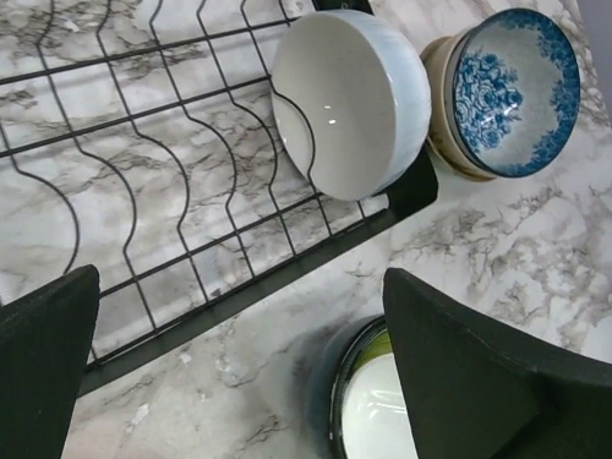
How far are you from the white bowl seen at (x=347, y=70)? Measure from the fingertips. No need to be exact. 17 centimeters
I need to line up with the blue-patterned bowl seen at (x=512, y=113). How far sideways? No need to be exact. Right: 21 centimeters
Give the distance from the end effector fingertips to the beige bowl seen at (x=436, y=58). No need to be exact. 27 centimeters
